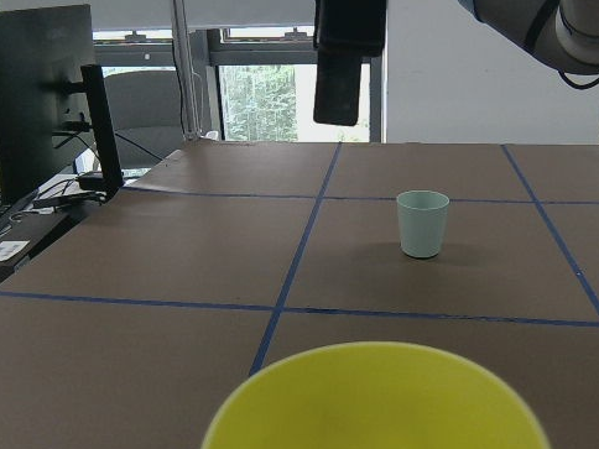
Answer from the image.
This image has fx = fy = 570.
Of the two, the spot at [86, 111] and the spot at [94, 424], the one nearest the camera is the spot at [94, 424].
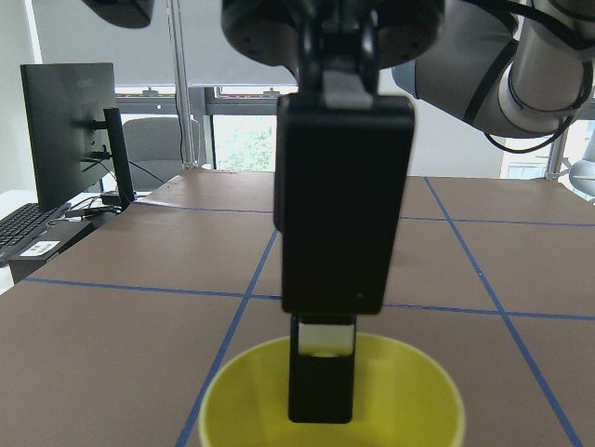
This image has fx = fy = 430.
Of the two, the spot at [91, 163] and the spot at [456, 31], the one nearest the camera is the spot at [456, 31].
